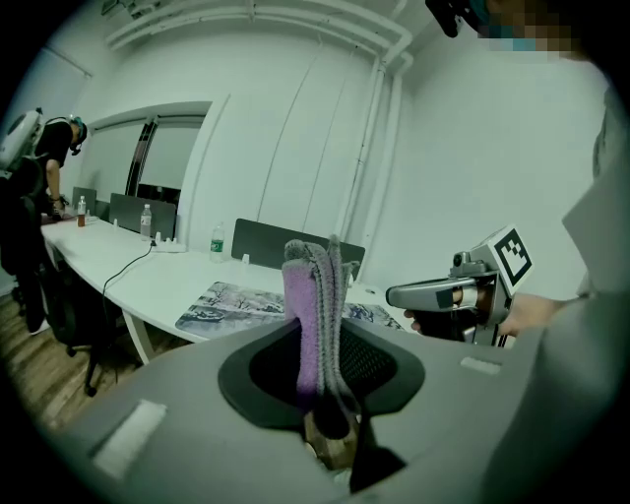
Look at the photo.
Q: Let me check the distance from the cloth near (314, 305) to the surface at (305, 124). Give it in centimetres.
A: Close to 114.8 centimetres.
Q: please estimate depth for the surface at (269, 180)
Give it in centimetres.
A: The depth is 86.9 centimetres.
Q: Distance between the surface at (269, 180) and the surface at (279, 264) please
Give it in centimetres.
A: Straight line: 53.1 centimetres.
